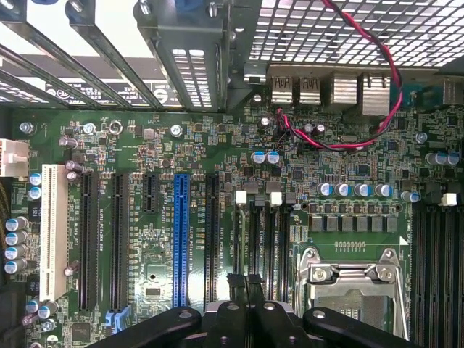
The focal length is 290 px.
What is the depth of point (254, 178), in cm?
19.9
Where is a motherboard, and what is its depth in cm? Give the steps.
Location: (158, 204)
Endpoints: (24, 228), (411, 216)
Apparent span = √((411 − 24)² + (228 − 216)²) = 387 px
Real span ≈ 27.0 cm
Distance = focal length × real span / apparent span = 290 × 27.0 / 387 = 20.2 cm
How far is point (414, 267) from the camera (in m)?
0.202
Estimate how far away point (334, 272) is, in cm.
19.7
